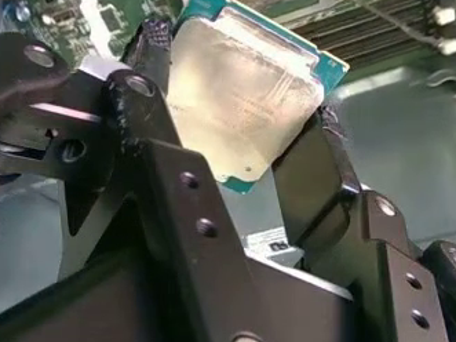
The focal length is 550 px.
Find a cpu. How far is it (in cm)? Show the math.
Location: (241, 95)
Endpoints: (171, 57), (298, 131)
Span in pixels = sqrt((298 - 171)^2 + (131 - 57)^2) = 147 px
Real span: about 4.0 cm
Depth = focal length * real span / span in pixels = 550 * 4.0 / 147 = 15.0 cm
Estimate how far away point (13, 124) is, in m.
0.098
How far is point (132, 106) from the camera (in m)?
0.104
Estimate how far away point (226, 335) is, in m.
0.063
